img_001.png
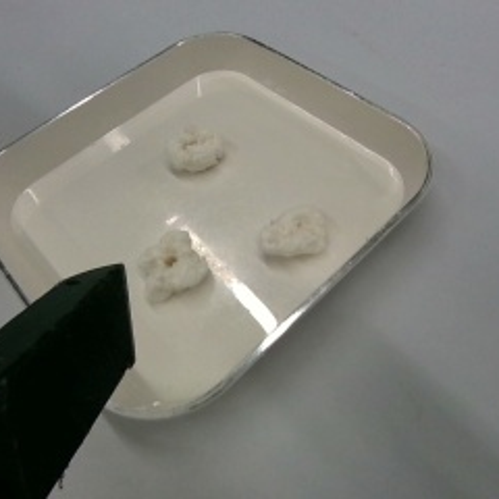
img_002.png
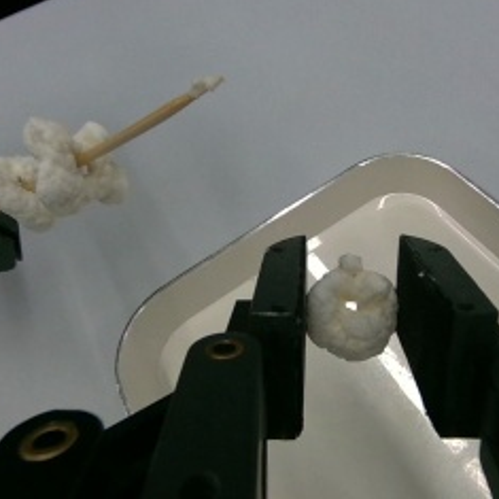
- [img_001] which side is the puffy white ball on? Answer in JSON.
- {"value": "left"}
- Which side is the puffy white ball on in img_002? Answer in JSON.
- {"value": "right"}
